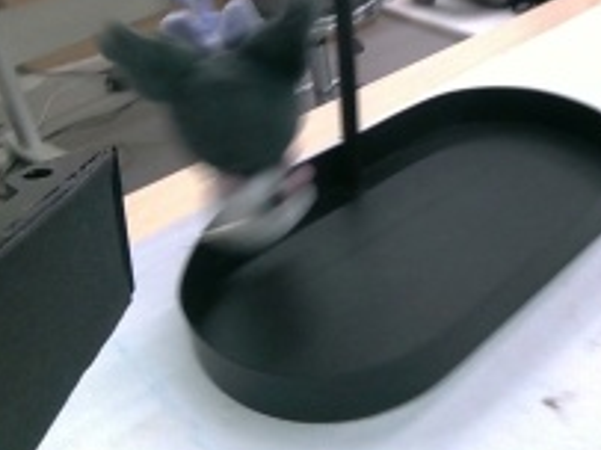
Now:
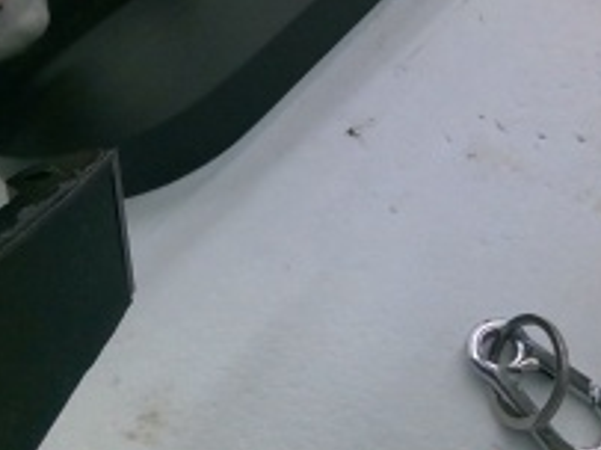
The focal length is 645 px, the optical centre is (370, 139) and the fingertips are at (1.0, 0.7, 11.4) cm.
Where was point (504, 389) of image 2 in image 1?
out of view
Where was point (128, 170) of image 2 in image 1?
[330, 398]
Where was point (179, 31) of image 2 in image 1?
[373, 255]
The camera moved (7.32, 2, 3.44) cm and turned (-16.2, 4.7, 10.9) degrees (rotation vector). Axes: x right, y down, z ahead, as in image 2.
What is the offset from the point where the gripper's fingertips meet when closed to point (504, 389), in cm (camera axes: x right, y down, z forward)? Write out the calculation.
Match in image 1: out of view, so can't triangulate
Depth ≈ 17.8 cm
Right of the camera = (x - centre x) × depth / focal length = (504 - 370) × 17.8 / 645 = 3.7 cm
Down from the camera = (y - centre y) × depth / focal length = (389 - 139) × 17.8 / 645 = 6.9 cm
From the fingertips = (right, down, depth) - fingertips = (3.7, 6.9, 17.8) - (1.0, 0.7, 11.4) = (2.7, 6.2, 6.4) cm
If I closed now, would that point be between the fingertips? no
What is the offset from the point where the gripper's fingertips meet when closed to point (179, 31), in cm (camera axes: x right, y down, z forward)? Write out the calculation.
Match in image 1: (373, 255)
Lens distortion: small
Without the rotation = (373, 255) rotated by (16.2, -4.7, -10.9) degrees = (325, 75)
Disparity in x = 325 - 179 = 146 px
Pixels from centre = 325 - 370 = -45 px
Depth = (focal length × move right - pixels from centre × move ahead) / disparity = (645 × 7.32 - (-45) × 3.44) / 146 = (4721.4 - (-154.8)) / 146 = 4876.2 / 146 = 33.4 cm
Right of the camera = (x - centre x) × depth / focal length = (179 - 370) × 33.4 / 645 = -9.9 cm
Down from the camera = (y - centre y) × depth / focal length = (31 - 139) × 33.4 / 645 = -5.6 cm
From the fingertips = (right, down, depth) - fingertips = (-9.9, -5.6, 33.4) - (1.0, 0.7, 11.4) = (-10.9, -6.3, 22.0) cm
If I closed now, would that point be between the fingertips? no
